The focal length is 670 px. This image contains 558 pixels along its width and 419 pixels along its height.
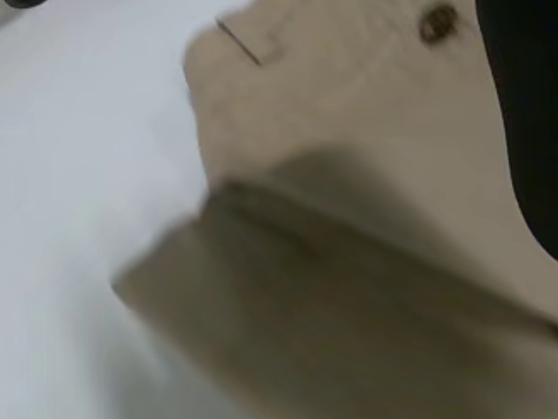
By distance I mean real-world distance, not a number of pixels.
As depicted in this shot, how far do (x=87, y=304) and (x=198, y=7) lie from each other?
27.2cm

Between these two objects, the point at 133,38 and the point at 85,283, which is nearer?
the point at 85,283

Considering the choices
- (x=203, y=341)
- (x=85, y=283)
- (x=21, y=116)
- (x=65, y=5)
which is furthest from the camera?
(x=65, y=5)

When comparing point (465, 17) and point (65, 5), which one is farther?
point (65, 5)

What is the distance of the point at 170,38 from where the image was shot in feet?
1.487

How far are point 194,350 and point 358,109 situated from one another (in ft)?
0.437

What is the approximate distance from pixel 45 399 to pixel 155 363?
47 mm

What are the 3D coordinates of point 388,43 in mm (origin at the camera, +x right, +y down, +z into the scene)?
(54, -82, 332)

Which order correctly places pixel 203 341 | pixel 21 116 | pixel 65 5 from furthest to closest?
pixel 65 5 > pixel 21 116 > pixel 203 341

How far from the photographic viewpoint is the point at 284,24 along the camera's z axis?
38.4cm

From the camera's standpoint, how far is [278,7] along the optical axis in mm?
401

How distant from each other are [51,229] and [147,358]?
0.118 m

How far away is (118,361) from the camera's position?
0.250 meters

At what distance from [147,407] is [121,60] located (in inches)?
11.66

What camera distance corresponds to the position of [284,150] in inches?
11.70

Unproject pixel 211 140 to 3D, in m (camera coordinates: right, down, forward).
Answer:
(-0.034, -0.034, 0.329)

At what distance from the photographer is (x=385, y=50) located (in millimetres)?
329

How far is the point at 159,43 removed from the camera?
457mm

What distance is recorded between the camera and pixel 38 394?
0.253 meters

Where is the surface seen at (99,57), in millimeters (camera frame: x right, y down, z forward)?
(-134, -114, 484)

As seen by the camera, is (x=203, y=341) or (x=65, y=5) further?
(x=65, y=5)

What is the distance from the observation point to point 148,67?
1.414 ft

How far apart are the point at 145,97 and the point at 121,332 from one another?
18.4 cm
